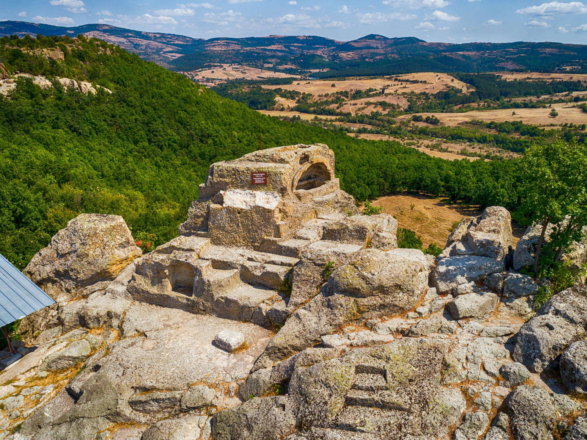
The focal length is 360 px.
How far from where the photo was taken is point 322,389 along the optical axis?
22.6 ft

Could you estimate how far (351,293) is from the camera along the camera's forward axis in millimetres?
9038

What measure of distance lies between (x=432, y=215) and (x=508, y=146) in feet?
175

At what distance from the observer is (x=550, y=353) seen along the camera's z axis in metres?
6.89

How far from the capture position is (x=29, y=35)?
43518 mm

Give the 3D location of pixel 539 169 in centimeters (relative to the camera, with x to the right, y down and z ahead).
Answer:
(626, -128, 912)

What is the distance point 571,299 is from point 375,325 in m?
4.18

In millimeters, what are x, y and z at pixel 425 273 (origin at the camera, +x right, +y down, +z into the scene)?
(3608, 1476, 9834)

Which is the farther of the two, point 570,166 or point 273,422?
point 570,166

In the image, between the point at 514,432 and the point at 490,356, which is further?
the point at 490,356

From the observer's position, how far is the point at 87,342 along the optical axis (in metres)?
10.9

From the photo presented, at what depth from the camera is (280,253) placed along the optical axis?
11836 mm

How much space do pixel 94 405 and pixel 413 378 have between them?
23.4 ft

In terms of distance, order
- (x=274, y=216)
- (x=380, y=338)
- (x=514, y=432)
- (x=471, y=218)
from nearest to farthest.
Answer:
(x=514, y=432) < (x=380, y=338) < (x=274, y=216) < (x=471, y=218)

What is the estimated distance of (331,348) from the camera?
26.8ft

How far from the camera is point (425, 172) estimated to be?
44.6 metres

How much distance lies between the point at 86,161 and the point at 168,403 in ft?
92.4

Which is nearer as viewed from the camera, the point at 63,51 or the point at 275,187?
the point at 275,187

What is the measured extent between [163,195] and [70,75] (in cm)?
2343

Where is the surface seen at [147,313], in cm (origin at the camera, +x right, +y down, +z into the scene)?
(-475, 306, 1170)

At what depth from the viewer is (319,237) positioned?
479 inches

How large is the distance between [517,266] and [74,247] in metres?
14.7

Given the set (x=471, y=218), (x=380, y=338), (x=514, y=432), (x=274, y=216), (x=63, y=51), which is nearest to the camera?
(x=514, y=432)
